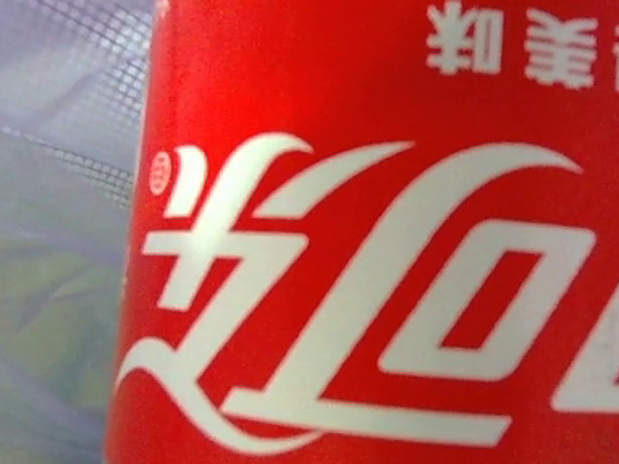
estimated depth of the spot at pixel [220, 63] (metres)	0.06
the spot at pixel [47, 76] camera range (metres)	0.17
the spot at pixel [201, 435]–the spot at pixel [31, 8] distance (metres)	0.13
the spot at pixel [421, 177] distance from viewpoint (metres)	0.05
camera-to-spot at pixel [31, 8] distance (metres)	0.16
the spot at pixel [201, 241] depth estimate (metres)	0.06
